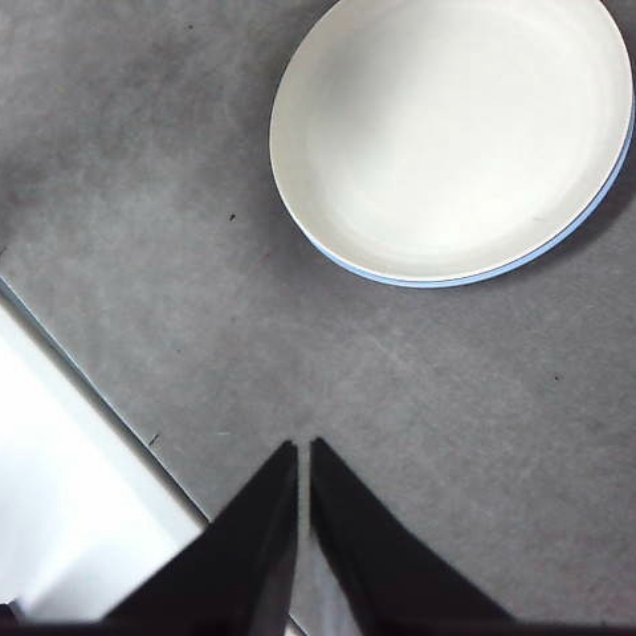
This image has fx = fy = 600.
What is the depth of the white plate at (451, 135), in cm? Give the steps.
Real span ≈ 20.1 cm
Opposite edges: (270, 143), (627, 143)
Span in pixels = 627 - 270 = 357 px
Distance = focal length · real span / span in pixels = 600 · 20.1 / 357 = 33.8 cm
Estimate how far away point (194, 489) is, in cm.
36.3
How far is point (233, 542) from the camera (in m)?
0.08
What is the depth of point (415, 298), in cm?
34.9
